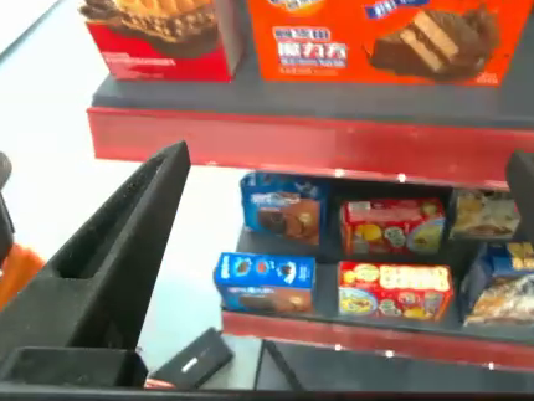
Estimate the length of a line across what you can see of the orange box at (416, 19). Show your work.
Physical size: about 16.4 cm
Edge pixels: (252, 19), (525, 19)
Size in pixels = 525 - 252 = 273 px
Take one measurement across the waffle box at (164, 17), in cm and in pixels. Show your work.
Physical size: about 9.7 cm
Edge pixels: (83, 17), (234, 17)
Size in pixels = 234 - 83 = 151 px
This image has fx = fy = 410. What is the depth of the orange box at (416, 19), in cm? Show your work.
Distance = focal length * physical size / size in pixels = 410 * 16.4 / 273 = 24.6 cm
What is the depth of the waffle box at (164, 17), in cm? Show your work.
Distance = focal length * physical size / size in pixels = 410 * 9.7 / 151 = 26.3 cm
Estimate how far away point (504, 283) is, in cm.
48.1
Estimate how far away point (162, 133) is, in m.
0.29
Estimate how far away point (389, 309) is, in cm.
56.5
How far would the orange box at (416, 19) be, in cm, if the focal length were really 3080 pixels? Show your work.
Distance = focal length * physical size / size in pixels = 3080 * 16.4 / 273 = 185.0 cm
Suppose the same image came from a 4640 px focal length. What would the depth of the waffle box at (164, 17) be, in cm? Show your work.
Distance = focal length * physical size / size in pixels = 4640 * 9.7 / 151 = 298.1 cm
